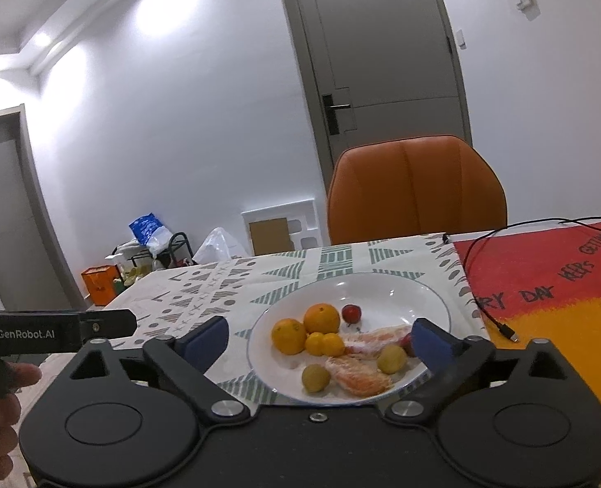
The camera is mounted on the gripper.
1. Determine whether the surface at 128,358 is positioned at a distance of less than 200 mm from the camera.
Yes.
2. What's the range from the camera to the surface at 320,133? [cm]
166.0 cm.
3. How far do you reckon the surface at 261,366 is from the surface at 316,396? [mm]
64 mm.
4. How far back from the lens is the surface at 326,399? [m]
0.242 m.
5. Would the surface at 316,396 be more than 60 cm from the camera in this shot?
No.
